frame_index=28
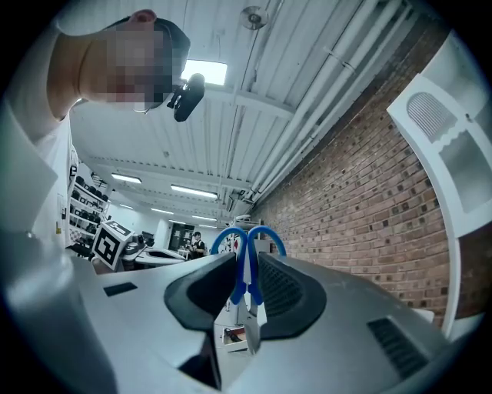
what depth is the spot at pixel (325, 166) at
1.13 m

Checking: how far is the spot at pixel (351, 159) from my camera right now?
0.81 m

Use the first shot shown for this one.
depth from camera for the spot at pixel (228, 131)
1.65 m

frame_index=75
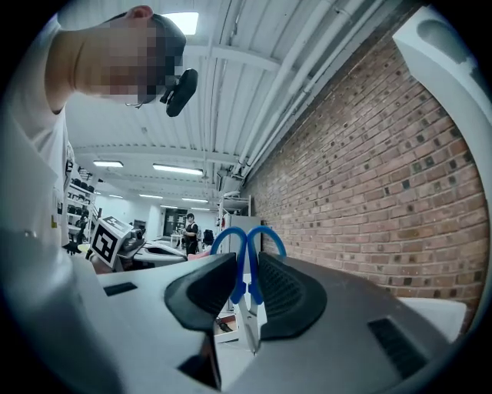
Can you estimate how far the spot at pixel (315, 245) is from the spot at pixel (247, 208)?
1.85 m

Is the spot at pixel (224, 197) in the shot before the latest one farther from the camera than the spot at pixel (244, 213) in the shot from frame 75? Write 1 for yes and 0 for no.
1

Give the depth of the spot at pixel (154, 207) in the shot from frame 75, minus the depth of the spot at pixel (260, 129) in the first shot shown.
2.79 m

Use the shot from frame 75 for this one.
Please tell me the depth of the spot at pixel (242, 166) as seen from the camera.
2.33 m

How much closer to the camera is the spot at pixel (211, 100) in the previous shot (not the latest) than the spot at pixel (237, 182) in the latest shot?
1.97 m

